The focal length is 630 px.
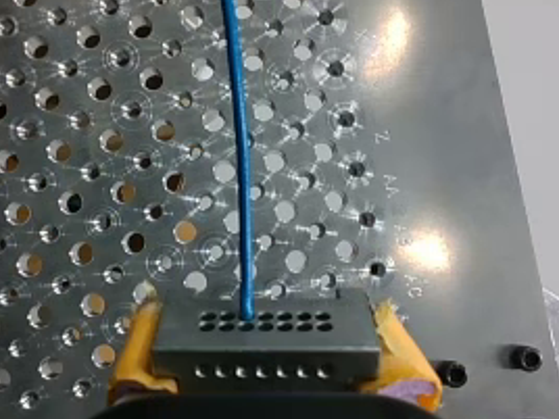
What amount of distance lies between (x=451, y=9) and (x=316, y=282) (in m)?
0.119

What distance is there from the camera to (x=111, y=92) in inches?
9.48

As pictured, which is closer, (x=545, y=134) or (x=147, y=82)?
(x=147, y=82)

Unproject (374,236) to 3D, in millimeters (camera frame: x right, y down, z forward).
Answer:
(37, 11, 246)

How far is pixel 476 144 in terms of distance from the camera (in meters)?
0.251

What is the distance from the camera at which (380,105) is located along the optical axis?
249 millimetres

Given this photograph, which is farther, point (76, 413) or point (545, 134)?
point (545, 134)

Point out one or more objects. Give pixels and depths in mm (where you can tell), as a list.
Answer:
- blue cable (242, 153)
- dark grey connector (268, 365): 101 mm

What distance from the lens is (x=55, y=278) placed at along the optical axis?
0.234 meters

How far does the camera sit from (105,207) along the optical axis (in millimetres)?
237

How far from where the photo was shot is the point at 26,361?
0.232 meters

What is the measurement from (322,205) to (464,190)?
5.6cm

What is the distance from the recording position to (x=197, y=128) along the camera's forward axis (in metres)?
0.242

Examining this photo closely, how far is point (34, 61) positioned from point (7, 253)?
0.073 meters

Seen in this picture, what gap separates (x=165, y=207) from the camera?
0.239m

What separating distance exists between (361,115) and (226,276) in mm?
82

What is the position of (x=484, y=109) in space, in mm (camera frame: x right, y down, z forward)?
(80, -39, 252)
